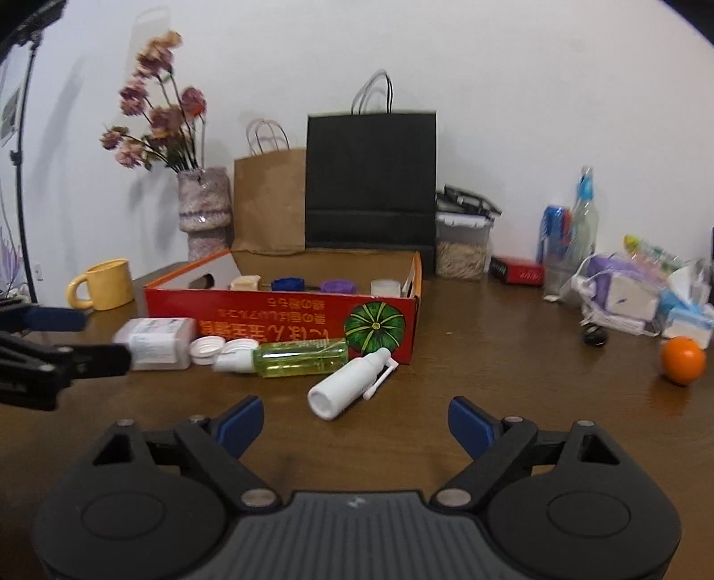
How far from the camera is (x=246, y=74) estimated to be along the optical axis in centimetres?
62.3

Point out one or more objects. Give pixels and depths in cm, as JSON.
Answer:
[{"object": "green spray bottle", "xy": [299, 357], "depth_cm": 30.0}, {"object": "red case", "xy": [518, 270], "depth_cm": 58.6}, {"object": "white pill bottle", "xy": [156, 341], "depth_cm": 29.2}, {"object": "yellow mug", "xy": [105, 285], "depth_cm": 46.8}, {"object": "red cardboard box", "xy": [286, 312], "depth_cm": 32.8}, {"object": "brown bag", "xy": [268, 200], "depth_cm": 67.9}]

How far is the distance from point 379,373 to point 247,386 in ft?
0.407

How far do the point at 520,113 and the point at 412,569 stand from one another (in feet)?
2.567

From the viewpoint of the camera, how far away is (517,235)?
25.92 inches

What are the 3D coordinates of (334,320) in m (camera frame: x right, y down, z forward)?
(-0.023, -0.002, 0.323)

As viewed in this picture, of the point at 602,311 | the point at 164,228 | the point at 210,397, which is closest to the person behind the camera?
the point at 210,397

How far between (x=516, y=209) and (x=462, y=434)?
26.23 inches

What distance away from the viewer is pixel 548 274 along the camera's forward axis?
551 millimetres

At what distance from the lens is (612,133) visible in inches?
19.58

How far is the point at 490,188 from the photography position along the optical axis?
63.3 centimetres

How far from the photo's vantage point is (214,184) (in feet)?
2.179

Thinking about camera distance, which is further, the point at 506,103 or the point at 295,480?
the point at 506,103

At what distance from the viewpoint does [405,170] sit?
0.558 m

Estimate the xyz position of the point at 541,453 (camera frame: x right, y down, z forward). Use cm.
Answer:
(5.3, 3.8, 8.0)

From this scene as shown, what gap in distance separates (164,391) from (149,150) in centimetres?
67.6

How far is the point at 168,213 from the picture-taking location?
817mm

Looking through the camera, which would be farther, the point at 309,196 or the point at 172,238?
the point at 172,238
